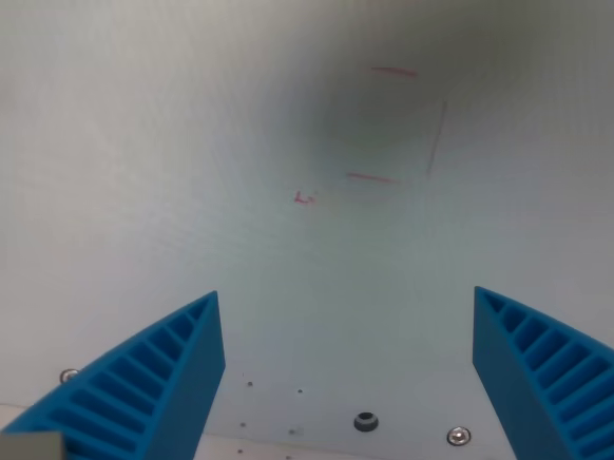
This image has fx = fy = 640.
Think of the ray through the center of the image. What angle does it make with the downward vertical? 22 deg
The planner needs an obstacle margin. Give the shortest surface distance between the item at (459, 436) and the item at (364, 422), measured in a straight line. 5.2 centimeters
